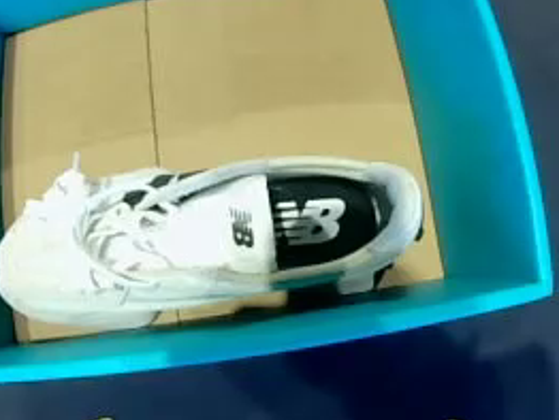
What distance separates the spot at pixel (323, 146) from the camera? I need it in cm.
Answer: 35.2
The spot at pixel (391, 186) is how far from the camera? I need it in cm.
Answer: 23.0
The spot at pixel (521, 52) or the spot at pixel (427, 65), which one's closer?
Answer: spot at pixel (427, 65)
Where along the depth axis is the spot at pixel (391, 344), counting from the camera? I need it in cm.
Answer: 33.4
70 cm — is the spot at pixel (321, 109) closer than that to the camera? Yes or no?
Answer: Yes.
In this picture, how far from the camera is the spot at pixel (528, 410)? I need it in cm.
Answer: 33.0
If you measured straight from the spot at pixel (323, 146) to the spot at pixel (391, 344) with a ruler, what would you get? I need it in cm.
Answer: 16.5
